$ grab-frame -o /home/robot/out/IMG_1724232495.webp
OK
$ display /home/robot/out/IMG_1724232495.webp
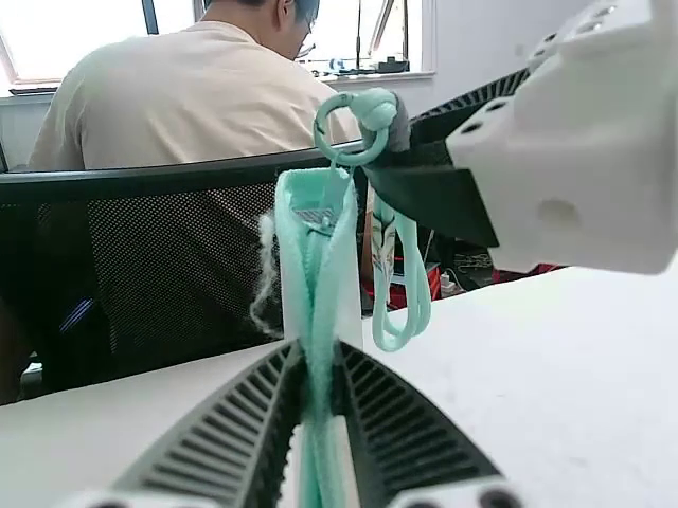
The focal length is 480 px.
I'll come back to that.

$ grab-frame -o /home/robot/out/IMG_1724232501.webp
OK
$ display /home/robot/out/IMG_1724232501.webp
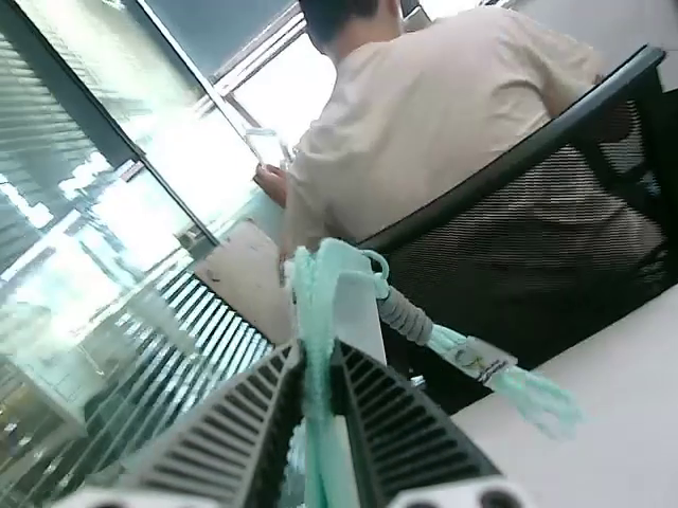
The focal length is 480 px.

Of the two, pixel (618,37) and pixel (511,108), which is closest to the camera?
pixel (511,108)

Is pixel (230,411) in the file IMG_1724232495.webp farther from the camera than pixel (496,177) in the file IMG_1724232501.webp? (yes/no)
no

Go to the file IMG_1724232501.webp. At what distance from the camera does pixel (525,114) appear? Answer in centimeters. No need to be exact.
59 centimeters

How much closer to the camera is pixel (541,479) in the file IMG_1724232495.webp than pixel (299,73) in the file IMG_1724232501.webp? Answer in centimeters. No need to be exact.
187 centimeters

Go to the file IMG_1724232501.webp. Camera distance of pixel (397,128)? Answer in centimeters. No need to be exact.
62 centimeters

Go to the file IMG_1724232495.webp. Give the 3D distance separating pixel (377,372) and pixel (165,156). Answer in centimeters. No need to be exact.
52 centimeters

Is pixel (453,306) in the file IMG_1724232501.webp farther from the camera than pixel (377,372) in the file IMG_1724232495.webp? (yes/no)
yes

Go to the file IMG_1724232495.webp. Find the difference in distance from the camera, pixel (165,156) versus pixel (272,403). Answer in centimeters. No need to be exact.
47 centimeters

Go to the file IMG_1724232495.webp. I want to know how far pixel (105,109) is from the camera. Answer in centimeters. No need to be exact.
56 centimeters

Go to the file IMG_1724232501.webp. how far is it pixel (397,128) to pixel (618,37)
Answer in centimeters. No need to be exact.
184 centimeters

